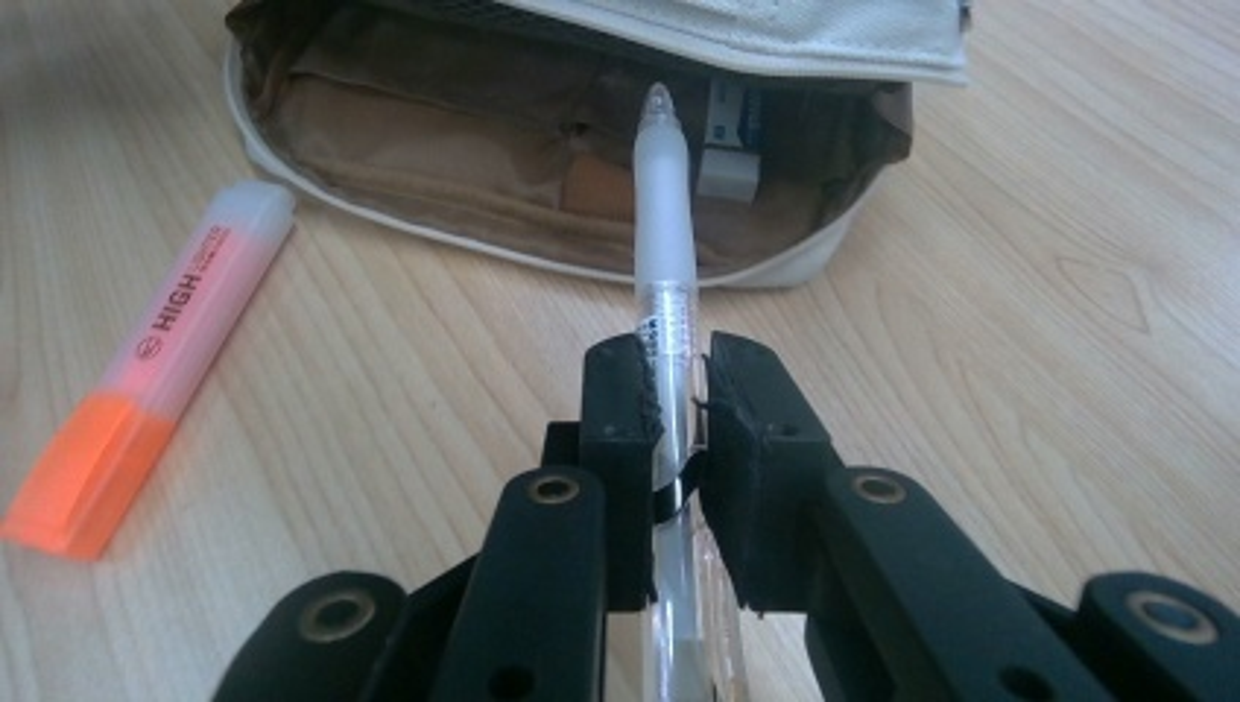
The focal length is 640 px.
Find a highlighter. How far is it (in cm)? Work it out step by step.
Position in the image: (144, 396)
Edge pixels: (41, 551), (274, 186)
Apparent span = √((274 − 41)² + (551 − 186)²) = 433 px
Physical span ≈ 11.9 cm
Depth = focal length × physical span ÷ apparent span = 640 × 11.9 ÷ 433 = 17.6 cm
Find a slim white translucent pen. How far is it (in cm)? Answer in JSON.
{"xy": [662, 220], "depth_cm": 10.6}
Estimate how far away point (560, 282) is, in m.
0.198
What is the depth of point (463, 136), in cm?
21.8
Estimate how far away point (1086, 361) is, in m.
0.175
